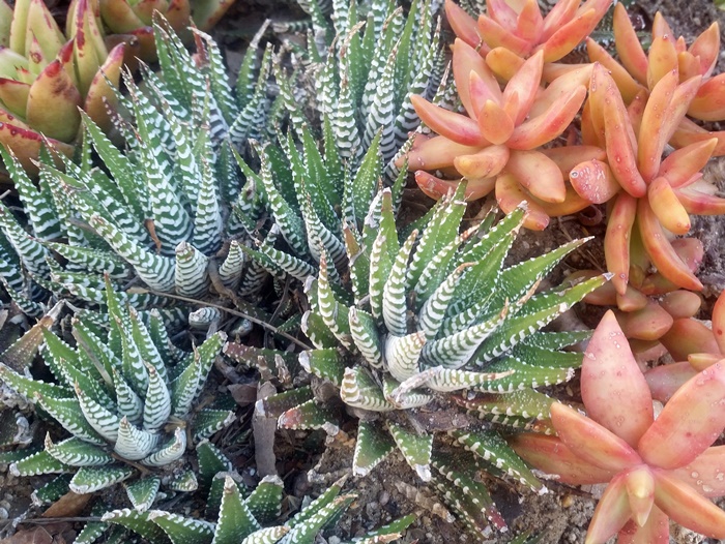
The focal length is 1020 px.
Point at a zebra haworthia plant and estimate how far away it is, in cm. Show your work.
Pixel: (430, 345)
Edges: (312, 243), (542, 488)
Size in pixels = sqrt((542 - 312)**2 + (488 - 243)**2) = 336 px
True size ~ 11.0 cm
Depth = focal length * true size / size in pixels = 1020 * 11.0 / 336 = 33.4 cm
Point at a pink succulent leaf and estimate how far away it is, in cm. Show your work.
Pixel: (615, 384)
Edges: (600, 322), (633, 446)
Size in pixels = sqrt((633 - 600)**2 + (446 - 322)**2) = 128 px
True size ~ 4.0 cm
Depth = focal length * true size / size in pixels = 1020 * 4.0 / 128 = 31.9 cm
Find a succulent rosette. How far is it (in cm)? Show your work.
Pixel: (505, 138)
Edges: (414, 107), (603, 158)
Size in pixels = sqrt((603 - 414)**2 + (158 - 107)**2) = 196 px
True size ~ 6.7 cm
Depth = focal length * true size / size in pixels = 1020 * 6.7 / 196 = 34.9 cm
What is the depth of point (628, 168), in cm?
34.2
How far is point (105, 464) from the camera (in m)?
0.35
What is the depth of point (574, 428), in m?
0.31
